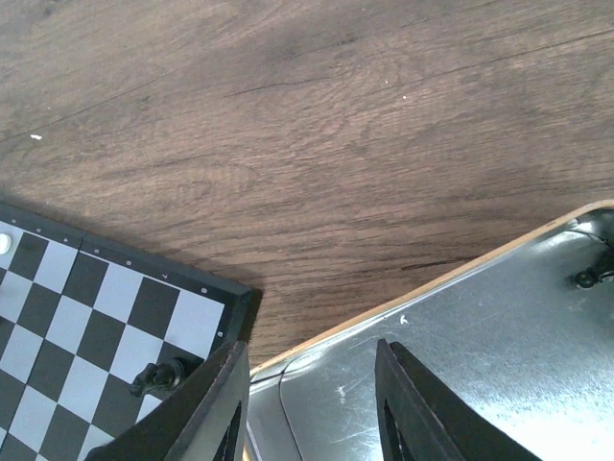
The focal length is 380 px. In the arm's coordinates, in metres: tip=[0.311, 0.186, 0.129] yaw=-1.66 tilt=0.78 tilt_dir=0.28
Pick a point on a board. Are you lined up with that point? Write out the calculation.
Board: pixel (94, 307)
Where the gripper would land if it went straight down: (383, 351)
Offset right in the image ≈ -0.187 m
Offset up in the image ≈ 0.025 m
Image right, in the arm's axes = (cos(yaw), sin(yaw)) = (cos(-1.66), sin(-1.66)) = (-0.089, -0.996)
Image up, in the arm's axes = (-sin(yaw), cos(yaw)) = (0.996, -0.089)
Move = offset right * image right + offset up * image up = -0.187 * (-0.089, -0.996) + 0.025 * (0.996, -0.089) = (0.042, 0.184) m
Target = tip + move = (0.311, 0.186) + (0.042, 0.184) = (0.353, 0.370) m
Distance to move = sqrt(0.042^2 + 0.184^2) = 0.189 m
Lined up (within 0.02 m)? 0.189 >= 0.02, so no
